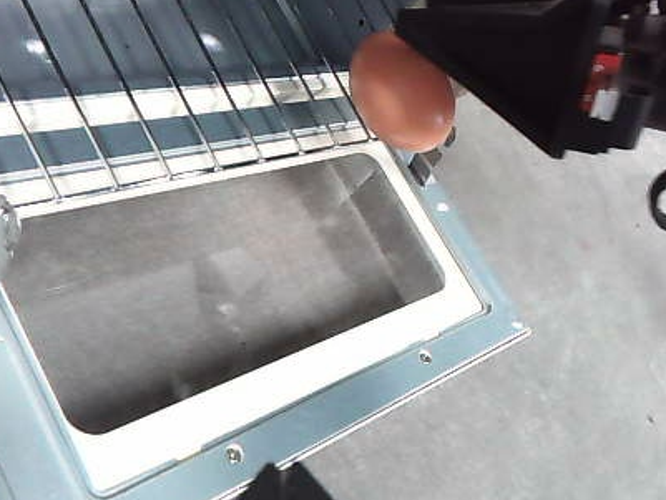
Could you tell me the width of the egg @ (402, 88)? Reply in plain English.
Maybe 0.04 m.
Actual length of the egg @ (402, 88), please. Reply in plain English.
I'd put the egg @ (402, 88) at 0.06 m.
Estimate, in the real 3D scene, the distance from the egg @ (402, 88) to the door @ (241, 399). Reply in plain English.
Approximately 0.15 m.
